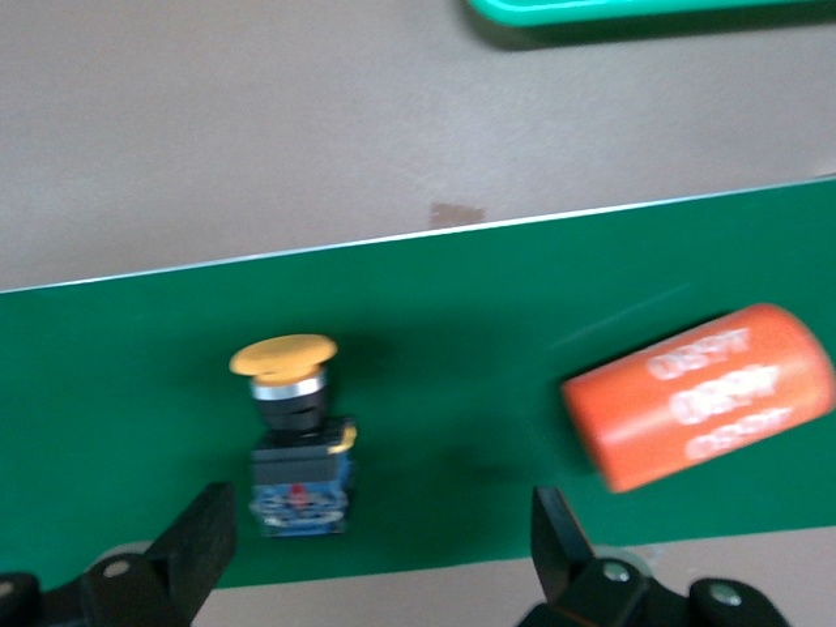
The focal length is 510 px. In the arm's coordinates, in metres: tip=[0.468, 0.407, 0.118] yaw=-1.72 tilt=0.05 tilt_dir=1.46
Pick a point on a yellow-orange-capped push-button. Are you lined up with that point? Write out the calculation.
Yellow-orange-capped push-button: pixel (285, 359)
Going straight down, the gripper lands at: (400, 441)
Gap right in the picture: about -0.040 m
Gap up in the picture: about 0.040 m
Picture right, in the arm's axes = (cos(yaw), sin(yaw)) = (cos(-1.72), sin(-1.72)) = (-0.149, -0.989)
Picture up, in the arm's axes = (-sin(yaw), cos(yaw)) = (0.989, -0.149)
Move = gap right * picture right + gap up * picture up = -0.040 * (-0.149, -0.989) + 0.040 * (0.989, -0.149) = (0.046, 0.034) m
Target = tip + move = (0.468, 0.407) + (0.046, 0.034) = (0.514, 0.441) m
Distance to move = sqrt(0.046^2 + 0.034^2) = 0.057 m
Lined up (within 0.02 m)? 0.057 >= 0.02, so no
